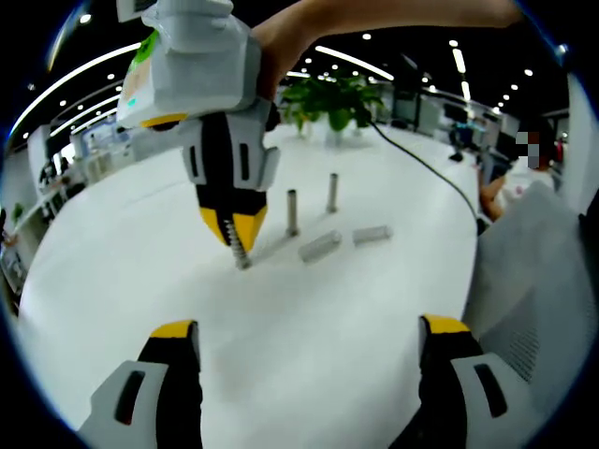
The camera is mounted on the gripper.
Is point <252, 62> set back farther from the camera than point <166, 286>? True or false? False
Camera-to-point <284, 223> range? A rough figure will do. 27 centimetres
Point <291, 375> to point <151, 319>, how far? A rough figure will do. 14 centimetres
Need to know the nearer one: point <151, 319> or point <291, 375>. Point <291, 375>
